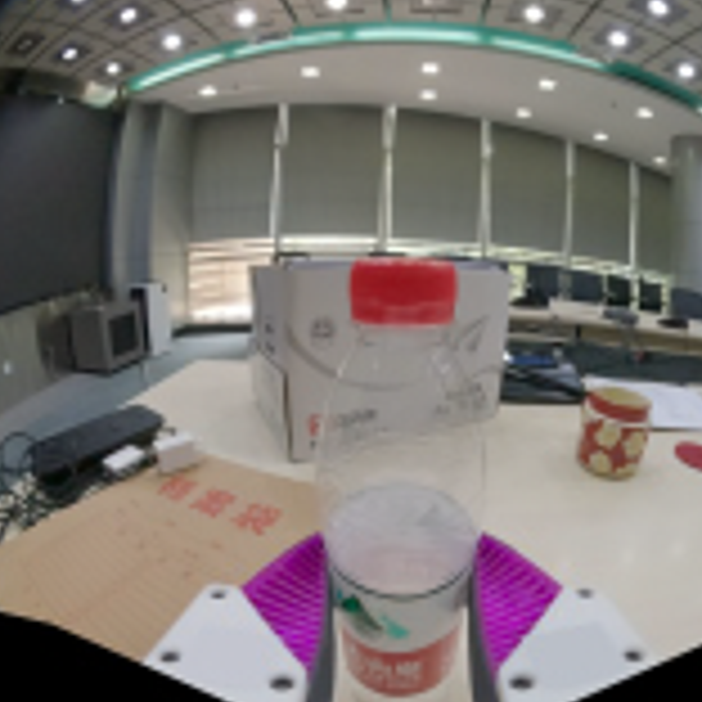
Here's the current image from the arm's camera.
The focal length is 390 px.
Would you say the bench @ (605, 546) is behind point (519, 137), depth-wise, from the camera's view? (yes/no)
no

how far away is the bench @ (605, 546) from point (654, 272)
695 centimeters

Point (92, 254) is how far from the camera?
353 centimeters

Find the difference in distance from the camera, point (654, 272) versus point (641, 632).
488 centimeters

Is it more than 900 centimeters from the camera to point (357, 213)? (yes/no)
no

